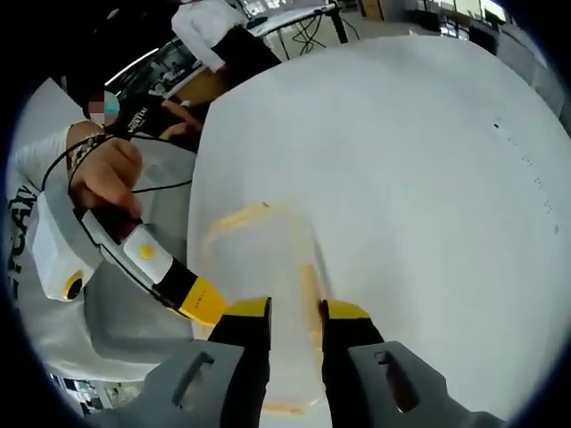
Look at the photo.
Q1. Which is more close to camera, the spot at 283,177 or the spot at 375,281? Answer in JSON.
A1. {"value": "spot at 375,281"}

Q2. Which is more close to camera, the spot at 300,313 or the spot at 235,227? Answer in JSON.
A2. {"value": "spot at 300,313"}

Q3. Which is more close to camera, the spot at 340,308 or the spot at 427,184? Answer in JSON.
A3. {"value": "spot at 340,308"}

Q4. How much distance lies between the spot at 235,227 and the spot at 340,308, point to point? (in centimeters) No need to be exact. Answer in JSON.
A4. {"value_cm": 20}

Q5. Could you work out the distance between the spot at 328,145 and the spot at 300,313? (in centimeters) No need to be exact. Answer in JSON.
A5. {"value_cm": 22}

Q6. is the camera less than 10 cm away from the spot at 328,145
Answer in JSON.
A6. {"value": false}

